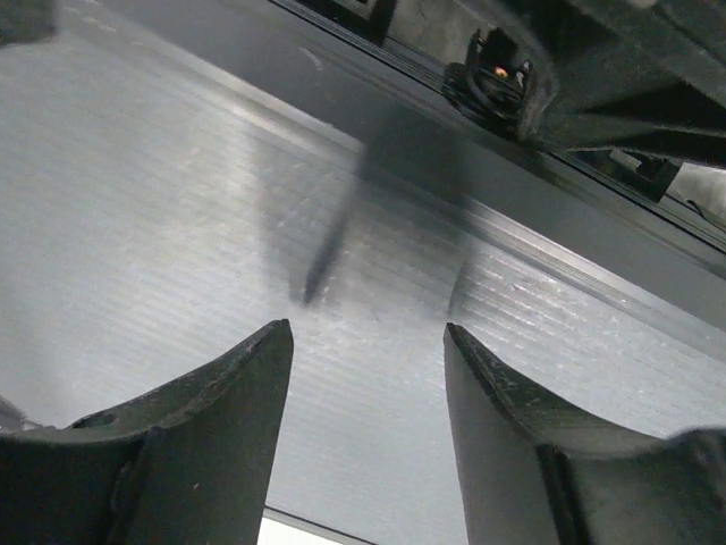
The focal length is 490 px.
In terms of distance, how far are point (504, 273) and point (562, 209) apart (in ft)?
0.079

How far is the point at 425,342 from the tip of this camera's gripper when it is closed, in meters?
0.023

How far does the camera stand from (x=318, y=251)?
14.6 cm

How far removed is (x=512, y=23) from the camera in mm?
62

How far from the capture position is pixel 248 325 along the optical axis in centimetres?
16.6

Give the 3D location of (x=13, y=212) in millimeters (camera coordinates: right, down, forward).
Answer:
(-106, -18, 153)

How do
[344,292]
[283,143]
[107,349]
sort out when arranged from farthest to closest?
[107,349] → [344,292] → [283,143]

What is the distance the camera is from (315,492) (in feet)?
0.712

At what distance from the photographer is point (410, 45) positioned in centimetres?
19.3

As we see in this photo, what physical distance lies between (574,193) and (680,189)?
12.7 centimetres

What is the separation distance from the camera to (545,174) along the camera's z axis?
0.446 feet

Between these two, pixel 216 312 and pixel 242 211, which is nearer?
pixel 242 211

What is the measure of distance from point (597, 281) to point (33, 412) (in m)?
0.226

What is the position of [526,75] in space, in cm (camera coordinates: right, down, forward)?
(5.9, -7.1, 17.3)

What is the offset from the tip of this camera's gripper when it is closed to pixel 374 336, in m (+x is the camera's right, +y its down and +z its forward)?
(0.003, 0.003, 0.012)

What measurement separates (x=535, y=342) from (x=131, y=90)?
0.446 feet

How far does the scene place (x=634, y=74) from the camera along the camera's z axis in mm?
90

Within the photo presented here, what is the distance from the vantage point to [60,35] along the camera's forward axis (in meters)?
0.122

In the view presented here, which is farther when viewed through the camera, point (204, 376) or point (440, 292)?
point (440, 292)

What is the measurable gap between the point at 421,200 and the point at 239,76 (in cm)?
5.6

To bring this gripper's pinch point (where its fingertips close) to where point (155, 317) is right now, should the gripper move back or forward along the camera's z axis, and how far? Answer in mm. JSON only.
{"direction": "forward", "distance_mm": 20}

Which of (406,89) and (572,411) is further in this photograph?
(406,89)

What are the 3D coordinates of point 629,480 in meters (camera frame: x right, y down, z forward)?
(0.024, 0.019, 0.043)

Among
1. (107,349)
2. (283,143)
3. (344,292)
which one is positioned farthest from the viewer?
(107,349)

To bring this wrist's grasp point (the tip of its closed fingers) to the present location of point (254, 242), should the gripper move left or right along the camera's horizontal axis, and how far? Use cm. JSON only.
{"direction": "left", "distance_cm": 3.3}

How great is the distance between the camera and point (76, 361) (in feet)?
0.616

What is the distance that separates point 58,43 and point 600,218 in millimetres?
147
